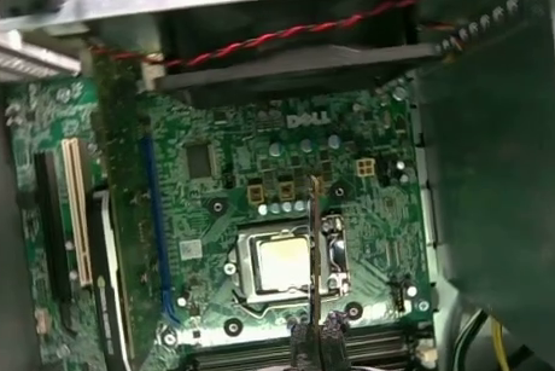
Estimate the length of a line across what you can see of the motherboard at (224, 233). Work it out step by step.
Actual size ≈ 24.3 cm
Opposite edges: (28, 254), (421, 213)
Size in pixels = √((421 - 28)² + (254 - 213)²) = 395 px
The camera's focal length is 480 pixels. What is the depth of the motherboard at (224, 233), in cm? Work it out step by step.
Depth = focal length × actual size / size in pixels = 480 × 24.3 / 395 = 29.5 cm
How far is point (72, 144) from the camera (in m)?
0.28
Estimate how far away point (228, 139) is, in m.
0.29
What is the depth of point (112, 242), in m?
0.22
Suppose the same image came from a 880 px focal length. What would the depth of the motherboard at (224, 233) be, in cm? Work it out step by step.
Depth = focal length × actual size / size in pixels = 880 × 24.3 / 395 = 54.1 cm
